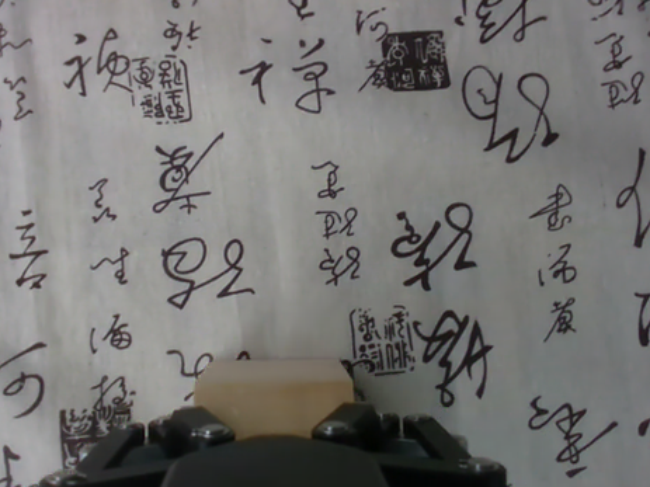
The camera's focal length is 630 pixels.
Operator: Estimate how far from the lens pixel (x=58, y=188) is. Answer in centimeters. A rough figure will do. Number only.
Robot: 29
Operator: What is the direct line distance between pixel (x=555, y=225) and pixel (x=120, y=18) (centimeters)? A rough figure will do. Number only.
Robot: 23
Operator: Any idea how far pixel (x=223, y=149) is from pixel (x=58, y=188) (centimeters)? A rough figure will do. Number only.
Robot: 8
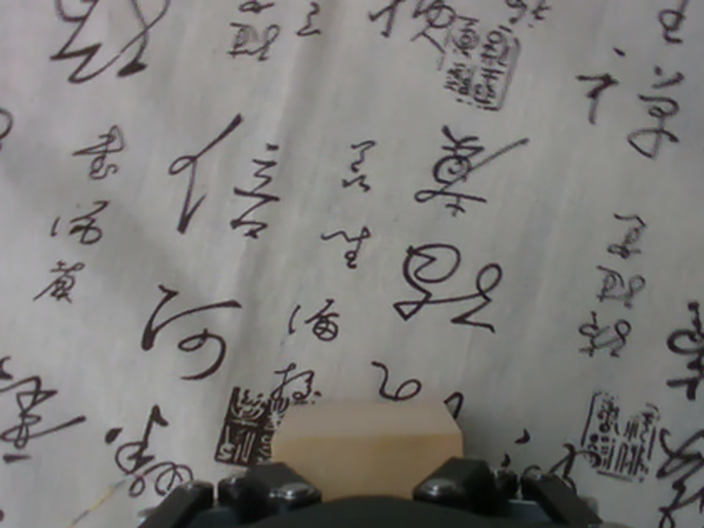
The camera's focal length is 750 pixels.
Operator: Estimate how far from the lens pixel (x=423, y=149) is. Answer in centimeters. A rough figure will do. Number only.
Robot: 29
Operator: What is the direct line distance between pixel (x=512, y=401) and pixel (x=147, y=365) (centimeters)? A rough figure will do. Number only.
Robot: 14
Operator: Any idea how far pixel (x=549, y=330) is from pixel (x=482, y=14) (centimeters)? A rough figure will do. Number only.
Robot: 13
